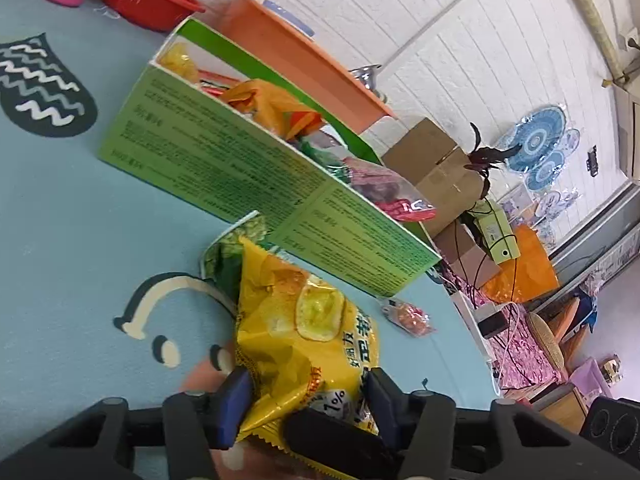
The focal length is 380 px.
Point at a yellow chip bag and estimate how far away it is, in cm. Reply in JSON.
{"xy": [306, 345], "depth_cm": 15.5}
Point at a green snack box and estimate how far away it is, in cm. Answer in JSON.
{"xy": [172, 135], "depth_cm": 18.5}
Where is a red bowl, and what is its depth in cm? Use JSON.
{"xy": [149, 6], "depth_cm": 35.2}
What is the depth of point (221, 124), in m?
0.19
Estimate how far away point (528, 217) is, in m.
1.44
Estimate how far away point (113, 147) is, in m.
0.18
